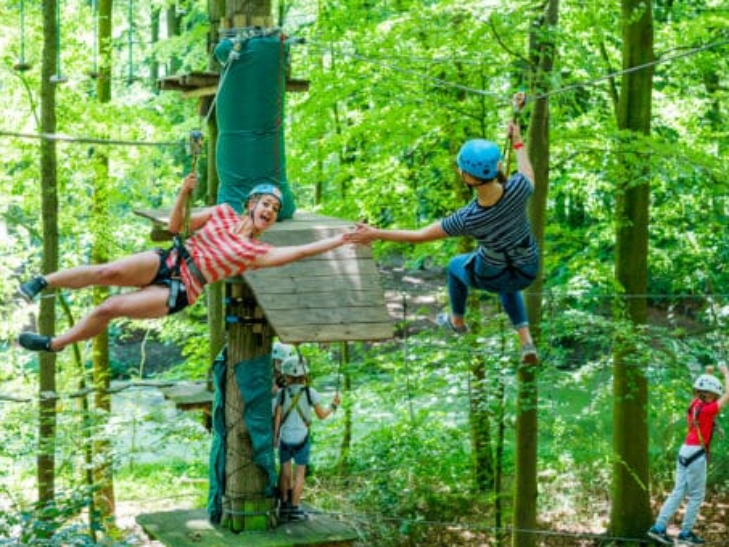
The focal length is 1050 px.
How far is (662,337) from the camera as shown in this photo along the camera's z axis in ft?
32.0

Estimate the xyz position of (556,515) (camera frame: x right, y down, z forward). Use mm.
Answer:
(2190, 2771, 12064)

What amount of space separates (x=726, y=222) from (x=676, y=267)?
829mm

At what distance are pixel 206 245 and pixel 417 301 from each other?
16679mm

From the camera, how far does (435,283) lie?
23.6 m

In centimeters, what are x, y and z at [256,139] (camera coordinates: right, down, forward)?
(-65, -81, 631)

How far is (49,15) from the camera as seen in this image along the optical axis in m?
9.23

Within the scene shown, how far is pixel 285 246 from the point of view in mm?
5631

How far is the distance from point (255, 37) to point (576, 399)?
12.3 metres

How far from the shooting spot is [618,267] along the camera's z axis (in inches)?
417

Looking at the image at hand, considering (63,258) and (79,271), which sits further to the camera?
(63,258)

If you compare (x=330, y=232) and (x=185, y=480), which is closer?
(x=330, y=232)

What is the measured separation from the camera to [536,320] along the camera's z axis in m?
8.63

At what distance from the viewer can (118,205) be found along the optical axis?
13626 millimetres

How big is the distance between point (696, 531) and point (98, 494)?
657cm

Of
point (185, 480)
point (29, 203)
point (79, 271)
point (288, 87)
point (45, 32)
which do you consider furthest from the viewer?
point (185, 480)

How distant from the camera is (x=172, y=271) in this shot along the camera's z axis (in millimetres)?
5086

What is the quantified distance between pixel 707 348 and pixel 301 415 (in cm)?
470

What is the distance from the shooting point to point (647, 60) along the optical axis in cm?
1025

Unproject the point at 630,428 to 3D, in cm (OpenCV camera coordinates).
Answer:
(269, 158, 1072)

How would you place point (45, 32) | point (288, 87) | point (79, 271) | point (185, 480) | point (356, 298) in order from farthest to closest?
1. point (185, 480)
2. point (45, 32)
3. point (288, 87)
4. point (356, 298)
5. point (79, 271)

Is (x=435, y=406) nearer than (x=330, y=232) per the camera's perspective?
No

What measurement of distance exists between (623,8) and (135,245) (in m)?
5.78
